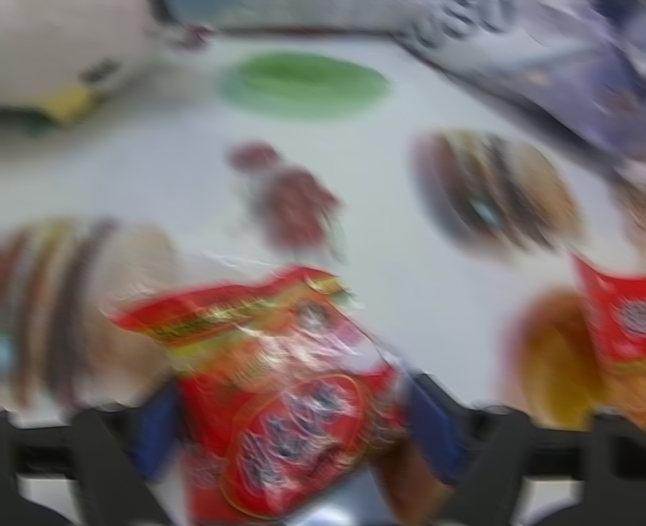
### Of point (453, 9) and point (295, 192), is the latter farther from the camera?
no

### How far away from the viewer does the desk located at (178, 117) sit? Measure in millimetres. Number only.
263

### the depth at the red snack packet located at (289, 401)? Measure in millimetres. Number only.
136

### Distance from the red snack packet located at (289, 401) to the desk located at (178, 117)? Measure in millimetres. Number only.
185

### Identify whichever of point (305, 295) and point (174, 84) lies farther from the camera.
point (174, 84)

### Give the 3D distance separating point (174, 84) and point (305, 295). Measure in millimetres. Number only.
190

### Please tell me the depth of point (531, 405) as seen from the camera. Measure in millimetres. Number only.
183

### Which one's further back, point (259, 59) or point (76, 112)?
point (259, 59)

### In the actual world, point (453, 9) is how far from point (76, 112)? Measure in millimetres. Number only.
255

